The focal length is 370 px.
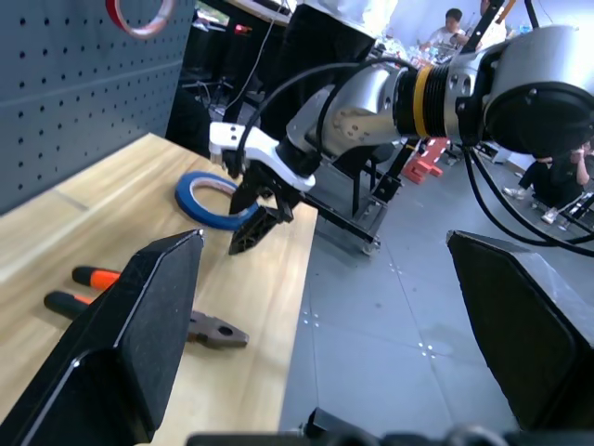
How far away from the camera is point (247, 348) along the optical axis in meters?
0.310

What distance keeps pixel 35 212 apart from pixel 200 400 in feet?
0.788

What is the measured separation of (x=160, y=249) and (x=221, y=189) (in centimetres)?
45.0

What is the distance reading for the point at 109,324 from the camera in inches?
2.42

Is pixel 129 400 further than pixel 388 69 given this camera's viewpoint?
No

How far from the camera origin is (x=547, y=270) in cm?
7.1

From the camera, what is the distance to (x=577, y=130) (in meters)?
0.231

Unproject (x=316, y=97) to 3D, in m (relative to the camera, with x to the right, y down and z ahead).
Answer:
(0.018, -0.122, 0.353)

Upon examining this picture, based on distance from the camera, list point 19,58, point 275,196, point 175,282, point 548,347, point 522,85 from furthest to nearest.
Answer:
1. point 275,196
2. point 19,58
3. point 522,85
4. point 175,282
5. point 548,347

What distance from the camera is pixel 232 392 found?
10.82 inches

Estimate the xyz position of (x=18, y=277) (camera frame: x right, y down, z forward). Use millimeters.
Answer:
(-217, 42, 283)

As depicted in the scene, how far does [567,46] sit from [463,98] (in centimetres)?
6.4

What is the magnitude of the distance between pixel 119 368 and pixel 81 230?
1.112 ft

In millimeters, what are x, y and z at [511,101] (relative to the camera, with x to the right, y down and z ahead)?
(140, -79, 237)

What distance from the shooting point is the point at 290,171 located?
367mm

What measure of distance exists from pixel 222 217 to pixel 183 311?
0.361 meters

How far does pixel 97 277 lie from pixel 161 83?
35.8 cm

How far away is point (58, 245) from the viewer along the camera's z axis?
323 mm

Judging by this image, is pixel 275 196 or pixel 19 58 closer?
pixel 19 58

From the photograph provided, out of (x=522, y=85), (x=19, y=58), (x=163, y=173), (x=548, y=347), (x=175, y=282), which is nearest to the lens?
(x=548, y=347)

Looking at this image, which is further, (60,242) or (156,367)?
(60,242)

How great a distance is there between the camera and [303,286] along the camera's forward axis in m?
0.404

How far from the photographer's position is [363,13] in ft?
3.844
